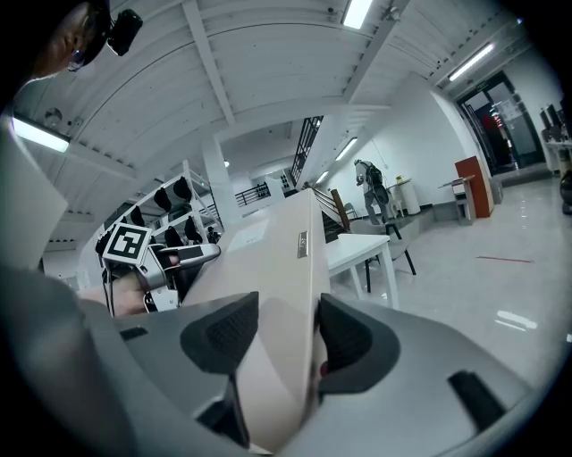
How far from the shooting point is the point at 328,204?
4611mm

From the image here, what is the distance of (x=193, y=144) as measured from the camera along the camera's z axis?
1665mm

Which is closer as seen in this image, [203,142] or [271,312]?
[271,312]

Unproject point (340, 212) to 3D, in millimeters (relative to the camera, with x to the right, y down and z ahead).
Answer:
(1523, -473, 3817)

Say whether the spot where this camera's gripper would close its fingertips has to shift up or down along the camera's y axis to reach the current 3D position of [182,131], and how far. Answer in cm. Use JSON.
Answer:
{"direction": "up", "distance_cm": 154.3}

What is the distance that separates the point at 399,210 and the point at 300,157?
15.488 ft

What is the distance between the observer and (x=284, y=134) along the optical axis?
6749mm

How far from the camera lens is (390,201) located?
2847 mm

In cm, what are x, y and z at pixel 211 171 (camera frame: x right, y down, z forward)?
(-105.4, -77.1, 158.8)

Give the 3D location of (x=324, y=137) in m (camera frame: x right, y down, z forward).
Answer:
(0.957, -2.463, 3.170)

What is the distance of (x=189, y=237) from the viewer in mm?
1026

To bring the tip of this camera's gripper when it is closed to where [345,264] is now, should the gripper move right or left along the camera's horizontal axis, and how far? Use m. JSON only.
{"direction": "right", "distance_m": 0.293}

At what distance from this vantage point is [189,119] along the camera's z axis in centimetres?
133.5

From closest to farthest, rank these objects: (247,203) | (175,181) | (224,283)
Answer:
(224,283), (175,181), (247,203)

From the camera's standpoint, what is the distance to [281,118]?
5.947 feet

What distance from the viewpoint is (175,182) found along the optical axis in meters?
1.029

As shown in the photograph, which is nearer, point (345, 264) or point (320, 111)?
point (345, 264)

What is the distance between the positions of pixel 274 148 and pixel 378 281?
7920 mm

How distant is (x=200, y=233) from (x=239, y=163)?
734.6cm

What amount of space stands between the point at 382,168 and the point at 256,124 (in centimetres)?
334.8

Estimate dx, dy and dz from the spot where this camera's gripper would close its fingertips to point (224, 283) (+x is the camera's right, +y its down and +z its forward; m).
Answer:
(-0.066, 0.009, 0.030)

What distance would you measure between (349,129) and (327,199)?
7.545 ft

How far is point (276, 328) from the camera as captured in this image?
0.280 feet

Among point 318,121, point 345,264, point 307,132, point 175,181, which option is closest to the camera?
point 345,264

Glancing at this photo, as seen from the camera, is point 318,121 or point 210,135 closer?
point 210,135

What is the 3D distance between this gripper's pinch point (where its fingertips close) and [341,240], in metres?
0.976

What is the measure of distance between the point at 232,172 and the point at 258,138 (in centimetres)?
249.7
